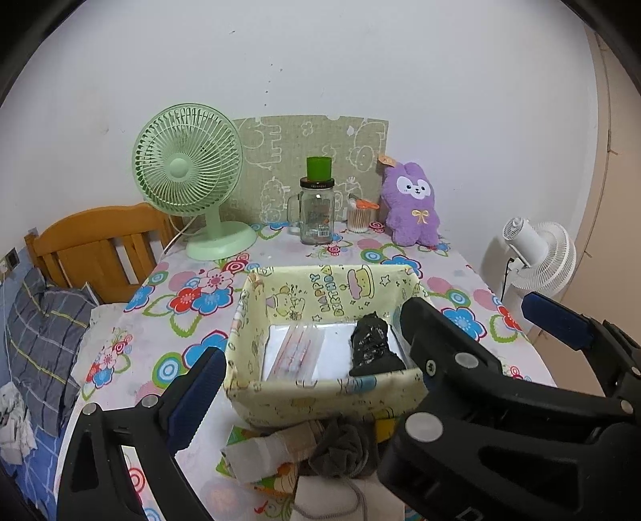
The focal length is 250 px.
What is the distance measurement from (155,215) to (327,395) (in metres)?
0.662

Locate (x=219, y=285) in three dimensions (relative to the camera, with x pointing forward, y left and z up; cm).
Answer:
(42.2, 18.9, -0.8)

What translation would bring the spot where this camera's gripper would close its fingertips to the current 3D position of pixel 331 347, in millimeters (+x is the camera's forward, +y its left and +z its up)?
(172, -11, -50)

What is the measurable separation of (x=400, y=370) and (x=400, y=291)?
11.2 centimetres

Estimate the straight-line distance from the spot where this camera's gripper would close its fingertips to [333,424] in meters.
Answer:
0.102

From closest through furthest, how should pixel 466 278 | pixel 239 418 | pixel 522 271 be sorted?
pixel 239 418, pixel 466 278, pixel 522 271

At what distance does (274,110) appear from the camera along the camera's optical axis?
0.485 m

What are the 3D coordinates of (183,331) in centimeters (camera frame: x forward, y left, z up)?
(32.5, 21.1, -7.7)

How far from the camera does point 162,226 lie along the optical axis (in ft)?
1.887

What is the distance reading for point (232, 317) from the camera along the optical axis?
1.173ft

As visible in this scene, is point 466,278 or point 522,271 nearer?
point 466,278

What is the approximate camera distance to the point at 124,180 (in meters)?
0.506

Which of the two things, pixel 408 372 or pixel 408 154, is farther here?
pixel 408 154

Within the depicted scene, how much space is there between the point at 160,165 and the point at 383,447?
1.655 ft

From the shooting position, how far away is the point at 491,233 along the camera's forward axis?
724mm

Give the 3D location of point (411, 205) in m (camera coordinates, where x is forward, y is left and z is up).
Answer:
(0.527, -0.205, 0.173)

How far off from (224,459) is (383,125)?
70.4 centimetres

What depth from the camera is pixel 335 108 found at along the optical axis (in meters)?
0.493

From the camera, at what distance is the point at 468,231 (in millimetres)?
714

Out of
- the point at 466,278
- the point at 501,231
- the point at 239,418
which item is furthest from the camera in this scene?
the point at 501,231

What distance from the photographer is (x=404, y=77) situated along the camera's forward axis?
441 millimetres

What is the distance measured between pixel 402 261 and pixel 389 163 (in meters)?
0.263

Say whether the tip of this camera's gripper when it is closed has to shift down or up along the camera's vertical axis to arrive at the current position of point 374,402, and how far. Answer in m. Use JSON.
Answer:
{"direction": "down", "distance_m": 0.070}

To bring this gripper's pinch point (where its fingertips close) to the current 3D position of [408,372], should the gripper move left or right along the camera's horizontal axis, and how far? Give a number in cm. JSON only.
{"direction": "right", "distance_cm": 6.5}

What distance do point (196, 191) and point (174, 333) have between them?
241mm

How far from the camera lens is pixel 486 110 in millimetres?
478

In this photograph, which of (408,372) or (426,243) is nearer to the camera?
(408,372)
